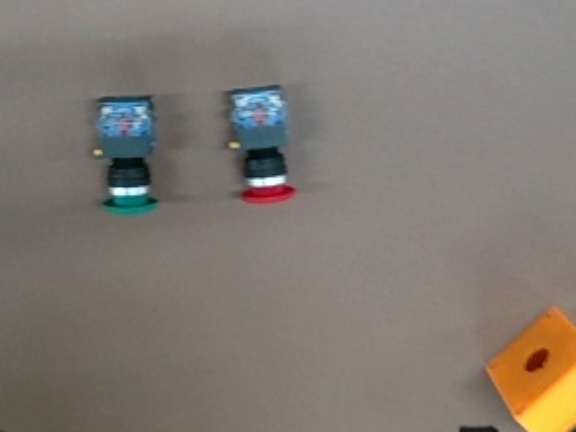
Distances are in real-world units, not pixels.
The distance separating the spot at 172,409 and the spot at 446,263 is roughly 23.7 cm.
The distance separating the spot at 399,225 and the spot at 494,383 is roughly 13.7 cm.
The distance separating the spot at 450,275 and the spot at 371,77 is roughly 16.0 cm.
